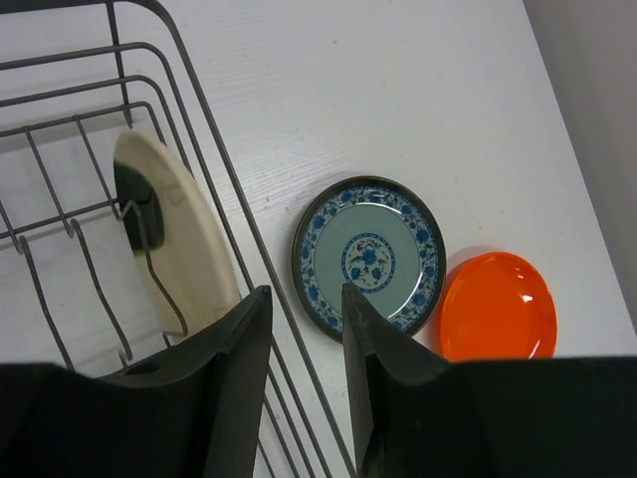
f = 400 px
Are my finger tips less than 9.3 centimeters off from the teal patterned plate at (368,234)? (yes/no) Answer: no
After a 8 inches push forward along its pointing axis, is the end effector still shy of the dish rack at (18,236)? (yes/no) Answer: no
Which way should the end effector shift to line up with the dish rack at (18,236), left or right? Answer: left
